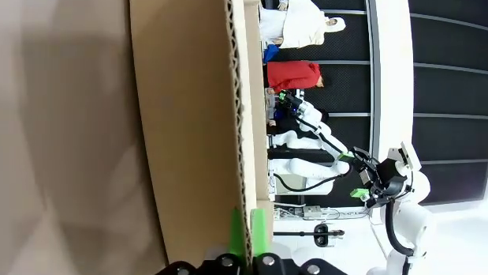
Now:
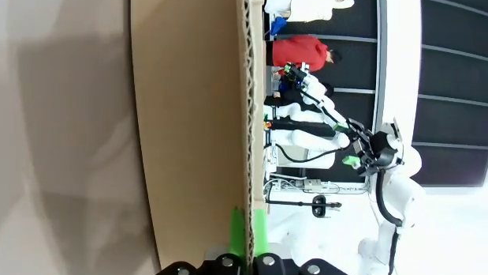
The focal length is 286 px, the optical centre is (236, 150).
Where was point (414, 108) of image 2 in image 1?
[410, 127]
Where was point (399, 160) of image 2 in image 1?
[408, 187]
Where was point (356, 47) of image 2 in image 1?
[349, 70]
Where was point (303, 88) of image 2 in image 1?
[299, 115]
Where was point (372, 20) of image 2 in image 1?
[364, 42]
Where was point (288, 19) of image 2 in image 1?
[280, 46]
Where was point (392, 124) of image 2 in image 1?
[399, 149]
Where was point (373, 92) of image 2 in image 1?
[368, 115]
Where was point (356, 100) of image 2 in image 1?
[351, 124]
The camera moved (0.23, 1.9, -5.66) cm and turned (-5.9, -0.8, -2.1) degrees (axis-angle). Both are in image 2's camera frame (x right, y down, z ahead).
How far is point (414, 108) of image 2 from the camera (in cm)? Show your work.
Same point in image 1: (410, 127)
Lens distortion: too large to triangulate
Depth ≈ 413.4 cm
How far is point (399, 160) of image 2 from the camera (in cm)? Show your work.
Same point in image 1: (408, 187)
Lens distortion: too large to triangulate
Depth ≈ 68.2 cm
